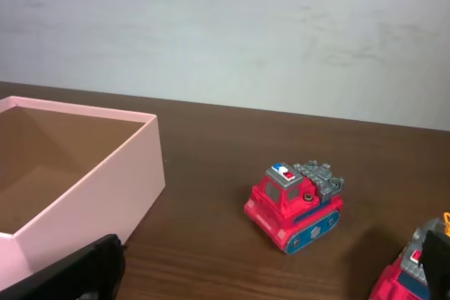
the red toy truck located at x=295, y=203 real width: 10cm.
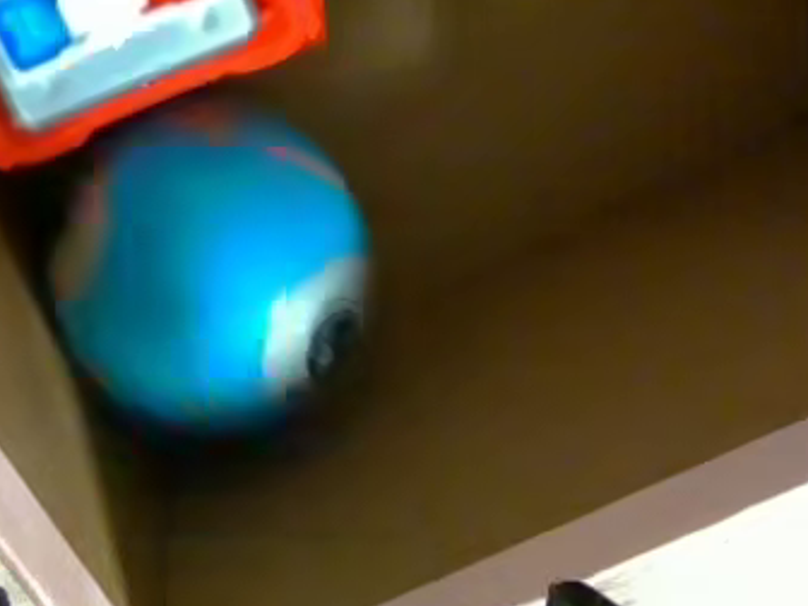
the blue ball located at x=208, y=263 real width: 6cm.
